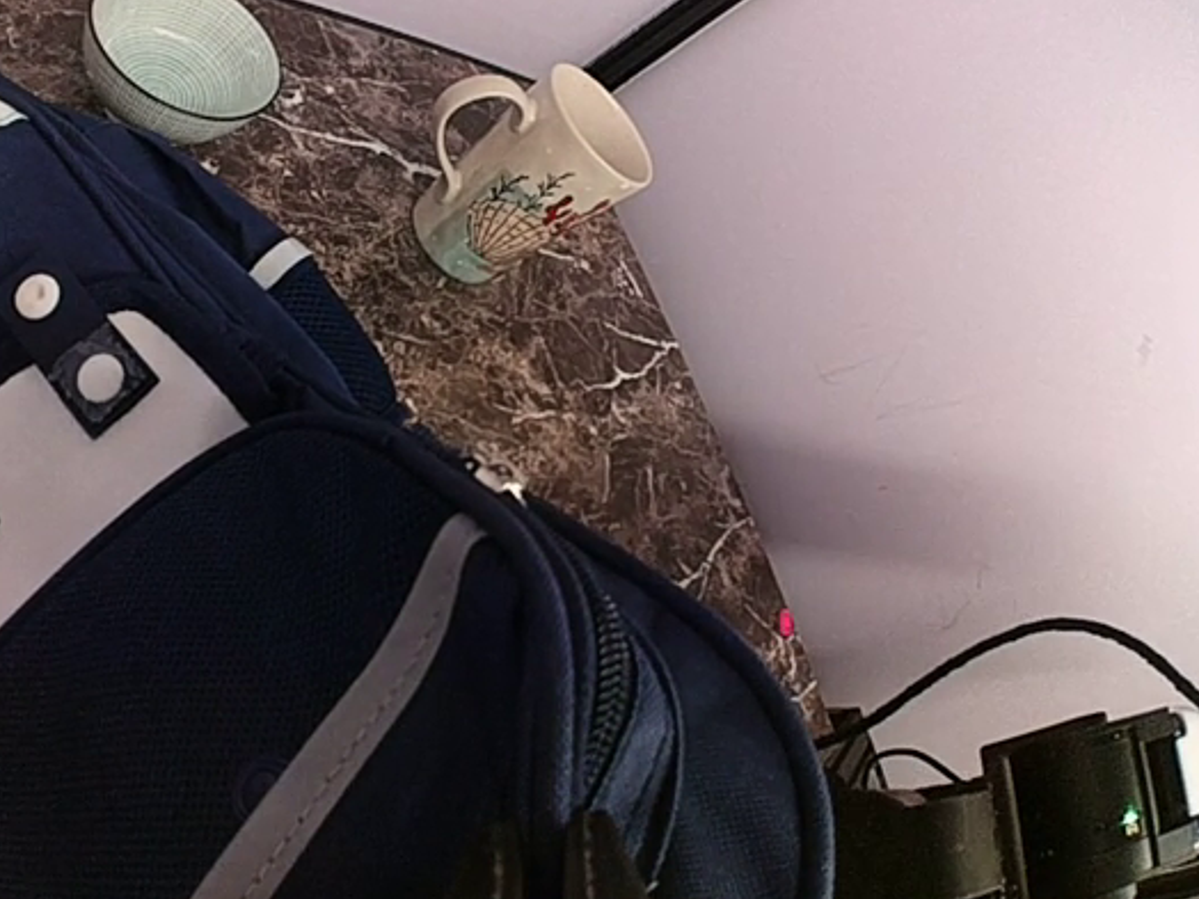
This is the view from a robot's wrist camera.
The estimated width of the mug is 0.15 m.
In camera coordinates, the mug has a depth of 0.43 m.
The z-distance from the camera to the bowl is 0.37 m.
